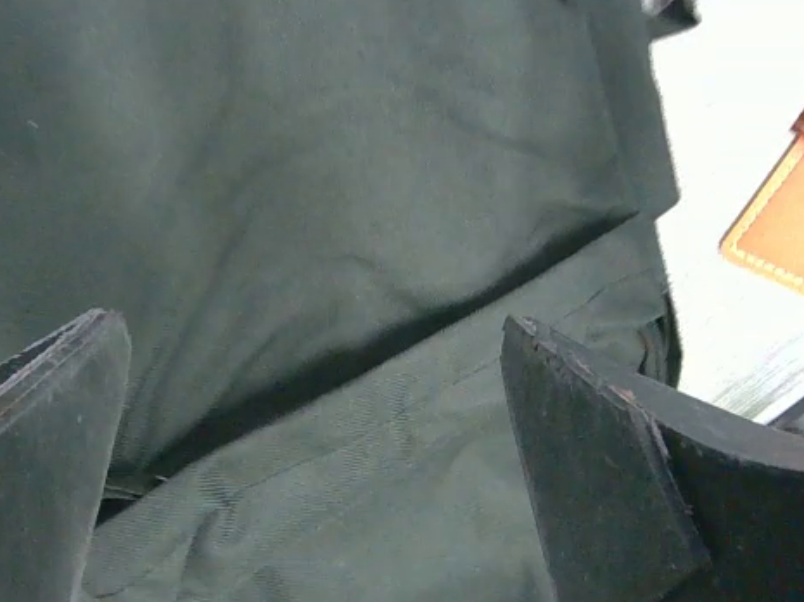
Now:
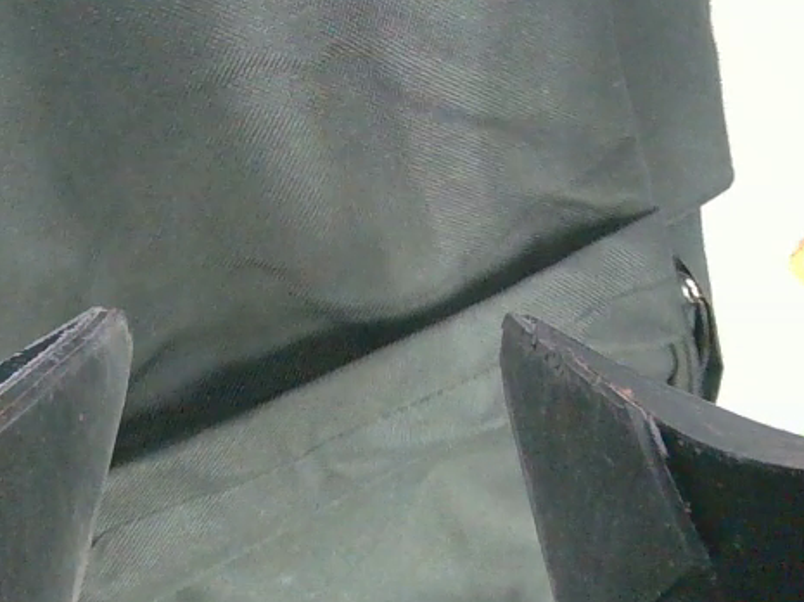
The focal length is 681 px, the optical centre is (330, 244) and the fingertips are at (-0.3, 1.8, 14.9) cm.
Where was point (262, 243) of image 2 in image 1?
[356, 242]
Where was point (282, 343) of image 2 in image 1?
[373, 325]
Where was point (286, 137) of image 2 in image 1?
[373, 153]
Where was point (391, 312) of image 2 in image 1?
[451, 298]
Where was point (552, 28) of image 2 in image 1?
[557, 70]
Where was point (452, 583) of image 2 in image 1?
[476, 563]
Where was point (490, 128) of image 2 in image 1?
[518, 148]
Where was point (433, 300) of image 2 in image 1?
[480, 287]
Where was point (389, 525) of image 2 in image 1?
[425, 506]
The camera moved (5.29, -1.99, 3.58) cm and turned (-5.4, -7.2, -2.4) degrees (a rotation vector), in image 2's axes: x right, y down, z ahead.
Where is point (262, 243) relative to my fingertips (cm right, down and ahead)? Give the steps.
Same point in image 1: (356, 242)
Lens distortion: small
Without the rotation = (356, 242) rotated by (5.4, 7.2, 2.4) degrees = (444, 180)
Parallax in x = 444 - 262 = 182 px
Pixels from centre = 444 - 330 = 114 px
Depth = (focal length * move right - pixels from centre * move ahead) / parallax = (681 * 5.29 - 114 * 3.58) / 182 = (3602.49 - 408.12) / 182 = 3194.37 / 182 = 17.6 cm
Right of the camera = (x - centre x) * depth / focal length = (262 - 330) * 17.6 / 681 = -1.8 cm
Down from the camera = (y - centre y) * depth / focal length = (243 - 244) * 17.6 / 681 = 0.0 cm
From the fingertips = (right, down, depth) - fingertips = (-1.8, 0.0, 17.6) - (-0.3, 1.8, 14.9) = (-1.5, -1.8, 2.7) cm
If I closed now, would that point be between the fingertips? no
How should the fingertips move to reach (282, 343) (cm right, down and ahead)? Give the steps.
Same point in image 1: (373, 325)
Lens distortion: small
Without the rotation = (373, 325) rotated by (5.4, 7.2, 2.4) degrees = (457, 265)
Parallax in x = 457 - 282 = 175 px
Pixels from centre = 457 - 330 = 127 px
Depth = (focal length * move right - pixels from centre * move ahead) / parallax = (681 * 5.29 - 127 * 3.58) / 175 = (3602.49 - 454.66) / 175 = 3147.83 / 175 = 18.0 cm
Right of the camera = (x - centre x) * depth / focal length = (282 - 330) * 18.0 / 681 = -1.3 cm
Down from the camera = (y - centre y) * depth / focal length = (343 - 244) * 18.0 / 681 = 2.6 cm
From the fingertips = (right, down, depth) - fingertips = (-1.3, 2.6, 18.0) - (-0.3, 1.8, 14.9) = (-1.0, 0.8, 3.1) cm
If I closed now, would that point be between the fingertips? no
